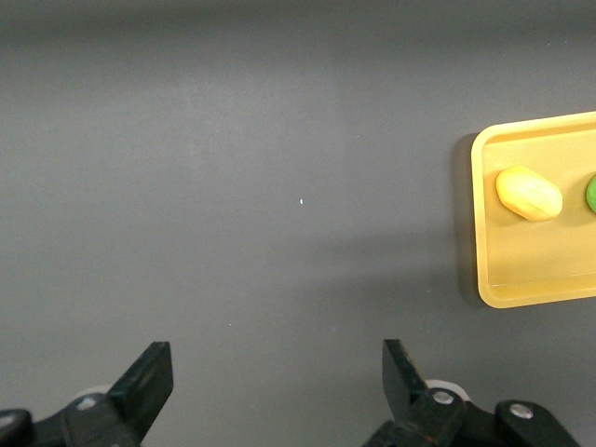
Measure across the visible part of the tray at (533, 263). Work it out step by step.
Real size: about 26.2 cm
Edge pixels: (532, 121), (542, 303)
Size in pixels = sqrt((542 - 532)^2 + (303 - 121)^2) = 182 px
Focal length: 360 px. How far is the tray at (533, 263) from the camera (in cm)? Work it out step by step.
Distance from the camera = focal length * real size / size in pixels = 360 * 26.2 / 182 = 51.8 cm
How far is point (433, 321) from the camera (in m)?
0.555
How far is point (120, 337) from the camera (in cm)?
55.7
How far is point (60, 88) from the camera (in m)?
0.499
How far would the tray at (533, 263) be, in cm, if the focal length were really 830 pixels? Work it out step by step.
Distance from the camera = focal length * real size / size in pixels = 830 * 26.2 / 182 = 119.5 cm
